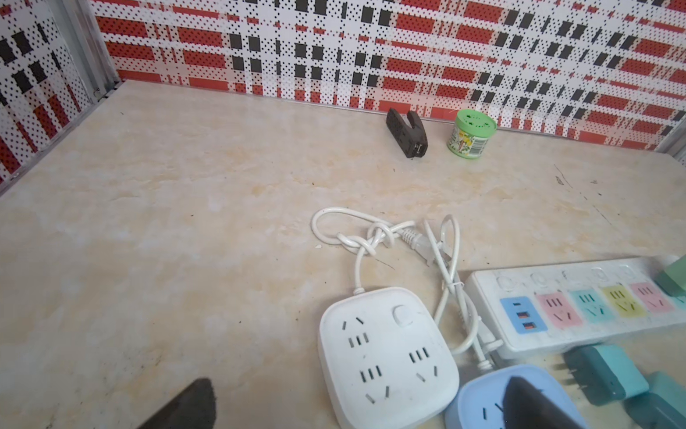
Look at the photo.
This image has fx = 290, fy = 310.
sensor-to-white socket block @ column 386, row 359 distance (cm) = 22.0
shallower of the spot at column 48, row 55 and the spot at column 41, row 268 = spot at column 41, row 268
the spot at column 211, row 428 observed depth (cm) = 9.5
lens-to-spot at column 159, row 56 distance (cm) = 54.1
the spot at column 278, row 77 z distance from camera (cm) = 57.9
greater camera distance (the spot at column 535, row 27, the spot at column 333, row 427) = spot at column 535, row 27
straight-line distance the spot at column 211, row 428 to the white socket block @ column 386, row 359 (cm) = 15.2
